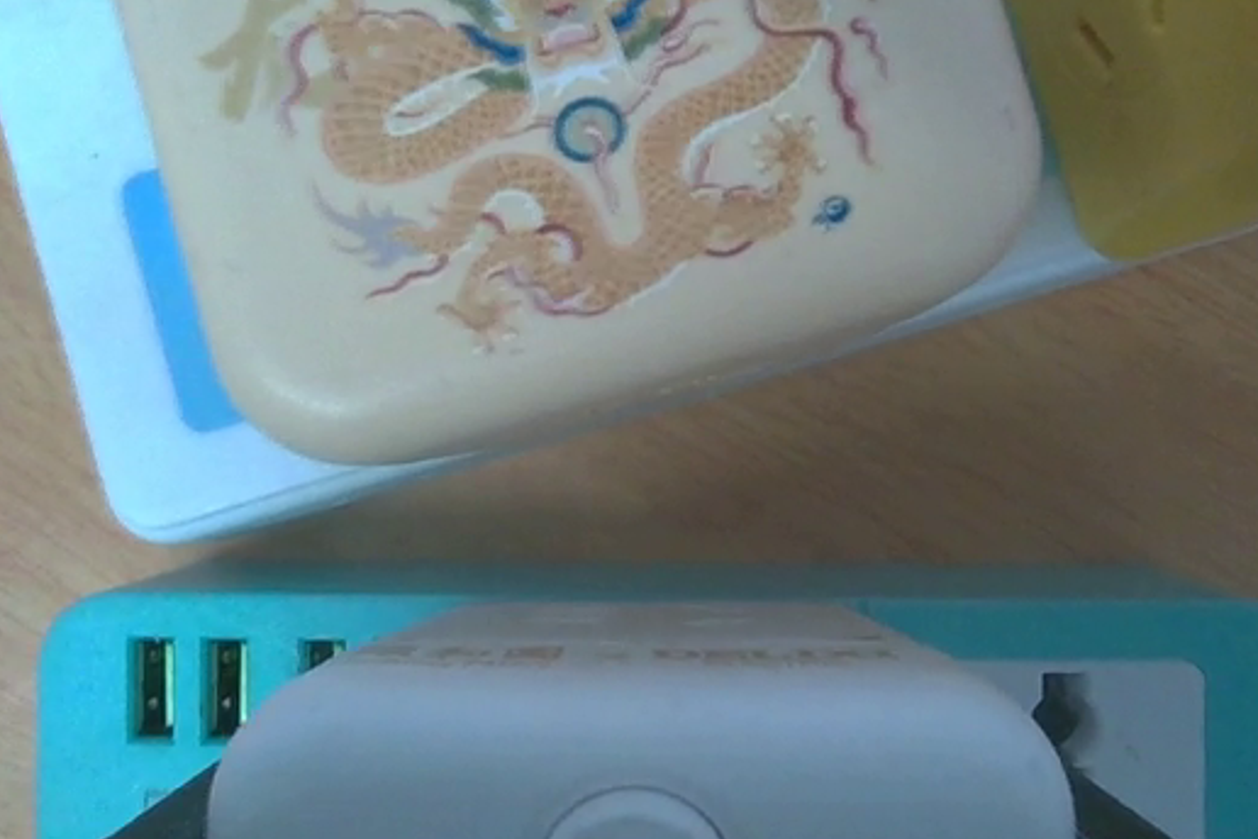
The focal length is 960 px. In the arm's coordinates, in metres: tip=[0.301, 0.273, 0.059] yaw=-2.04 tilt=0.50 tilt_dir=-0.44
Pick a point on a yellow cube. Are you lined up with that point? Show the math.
Yellow cube: at (1212, 23)
Going straight down, the gripper lands at: (650, 769)
Error right in the image: about 0.047 m
Error up in the image: about 0.066 m
Image right, in the arm's axes = (cos(yaw), sin(yaw)) = (cos(-2.04), sin(-2.04)) = (-0.452, -0.892)
Image up, in the arm's axes = (-sin(yaw), cos(yaw)) = (0.892, -0.452)
Move = error right * image right + error up * image up = 0.047 * (-0.452, -0.892) + 0.066 * (0.892, -0.452) = (0.038, -0.072) m
Target = tip + move = (0.301, 0.273) + (0.038, -0.072) = (0.339, 0.201) m
Distance to move = sqrt(0.038^2 + (-0.072)^2) = 0.081 m
Lined up (within 0.02 m)? 0.081 >= 0.02, so no
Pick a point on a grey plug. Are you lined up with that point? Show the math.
Grey plug: at (635, 815)
Going straight down, the gripper lands at: (650, 769)
Error right in the image: about 0.000 m
Error up in the image: about 0.008 m (as if seen from straight overhead; perspective puts the point's pixel below the landing spot)
Image right, in the arm's axes = (cos(yaw), sin(yaw)) = (cos(-2.04), sin(-2.04)) = (-0.452, -0.892)
Image up, in the arm's axes = (-sin(yaw), cos(yaw)) = (0.892, -0.452)
Move = error right * image right + error up * image up = 0.000 * (-0.452, -0.892) + 0.008 * (0.892, -0.452) = (0.007, -0.004) m
Target = tip + move = (0.301, 0.273) + (0.007, -0.004) = (0.308, 0.269) m
Distance to move = sqrt(0.007^2 + (-0.004)^2) = 0.008 m
Lined up (within 0.02 m)? 0.008 < 0.02, so yes
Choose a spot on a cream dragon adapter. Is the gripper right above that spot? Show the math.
Cream dragon adapter: at (579, 118)
Going straight down, the gripper lands at: (650, 769)
Error right in the image: about -0.003 m
Error up in the image: about 0.051 m
Image right, in the arm's axes = (cos(yaw), sin(yaw)) = (cos(-2.04), sin(-2.04)) = (-0.452, -0.892)
Image up, in the arm's axes = (-sin(yaw), cos(yaw)) = (0.892, -0.452)
Move = error right * image right + error up * image up = -0.003 * (-0.452, -0.892) + 0.051 * (0.892, -0.452) = (0.047, -0.020) m
Target = tip + move = (0.301, 0.273) + (0.047, -0.020) = (0.348, 0.253) m
Distance to move = sqrt(0.047^2 + (-0.020)^2) = 0.051 m
Lined up (within 0.02 m)? 0.051 >= 0.02, so no
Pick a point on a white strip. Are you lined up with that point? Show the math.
White strip: at (81, 376)
Going straight down, the gripper lands at: (650, 769)
Error right in the image: about -0.071 m
Error up in the image: about 0.041 m
Image right, in the arm's axes = (cos(yaw), sin(yaw)) = (cos(-2.04), sin(-2.04)) = (-0.452, -0.892)
Image up, in the arm's axes = (-sin(yaw), cos(yaw)) = (0.892, -0.452)
Move = error right * image right + error up * image up = -0.071 * (-0.452, -0.892) + 0.041 * (0.892, -0.452) = (0.069, 0.045) m
Target = tip + move = (0.301, 0.273) + (0.069, 0.045) = (0.370, 0.318) m
Distance to move = sqrt(0.069^2 + 0.045^2) = 0.082 m
Lined up (within 0.02 m)? 0.082 >= 0.02, so no
